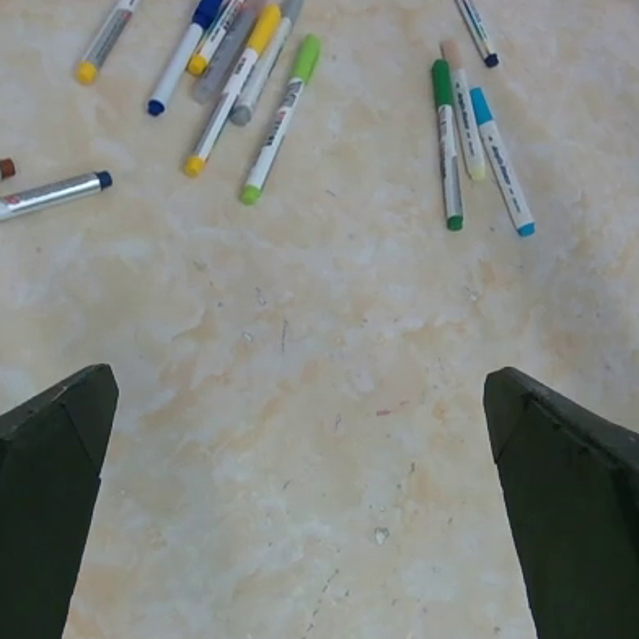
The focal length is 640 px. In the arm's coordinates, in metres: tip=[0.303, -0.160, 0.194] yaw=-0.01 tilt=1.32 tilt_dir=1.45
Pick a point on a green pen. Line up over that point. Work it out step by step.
Green pen: at (308, 56)
Spot straight below the gripper: (149, 487)
Error right in the picture ≈ 0.073 m
Error up in the picture ≈ 0.280 m
Picture right, in the arm's axes = (cos(yaw), sin(yaw)) = (cos(-0.01), sin(-0.01)) = (1.000, -0.010)
Picture up, in the arm's axes = (-sin(yaw), cos(yaw)) = (0.010, 1.000)
Move = error right * picture right + error up * picture up = 0.073 * (1.000, -0.010) + 0.280 * (0.010, 1.000) = (0.076, 0.279) m
New position = tip + move = (0.303, -0.160) + (0.076, 0.279) = (0.379, 0.119) m
Length of the move = sqrt(0.076^2 + 0.279^2) = 0.289 m
Lined up to begin with (within 0.02 m)? 0.289 >= 0.02, so no
